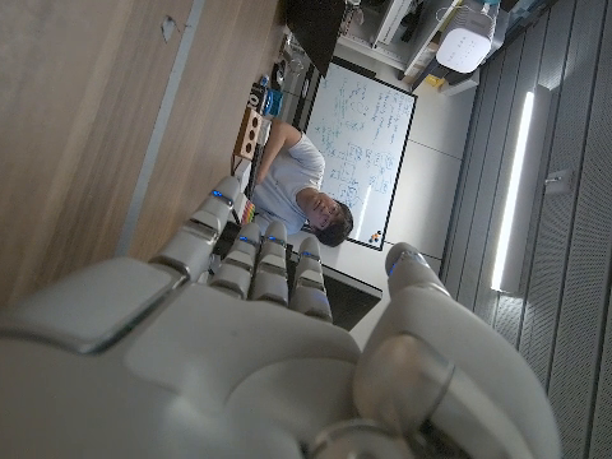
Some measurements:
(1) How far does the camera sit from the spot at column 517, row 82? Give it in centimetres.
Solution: Around 203.2 centimetres.
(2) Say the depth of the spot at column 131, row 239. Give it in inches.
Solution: Roughly 10.0 inches.
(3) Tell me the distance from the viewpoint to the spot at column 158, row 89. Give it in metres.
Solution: Roughly 0.233 metres.
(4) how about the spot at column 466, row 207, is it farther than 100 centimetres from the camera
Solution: yes
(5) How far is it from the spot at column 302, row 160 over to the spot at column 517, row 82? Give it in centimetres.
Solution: Roughly 186.2 centimetres in a straight line.
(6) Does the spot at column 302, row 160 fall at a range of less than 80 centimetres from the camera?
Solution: no
